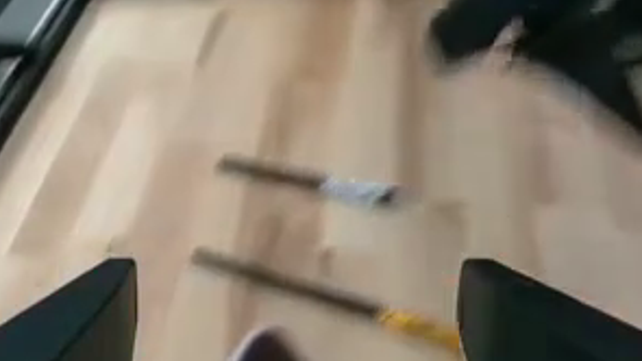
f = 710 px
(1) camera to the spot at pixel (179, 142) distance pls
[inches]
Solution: approximately 21.1 inches
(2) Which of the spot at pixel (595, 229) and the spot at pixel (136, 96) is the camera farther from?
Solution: the spot at pixel (136, 96)
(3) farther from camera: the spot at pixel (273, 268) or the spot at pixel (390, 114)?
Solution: the spot at pixel (390, 114)
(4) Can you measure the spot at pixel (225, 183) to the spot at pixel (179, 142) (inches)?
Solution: approximately 2.5 inches
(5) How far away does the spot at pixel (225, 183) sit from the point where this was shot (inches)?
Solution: approximately 19.7 inches
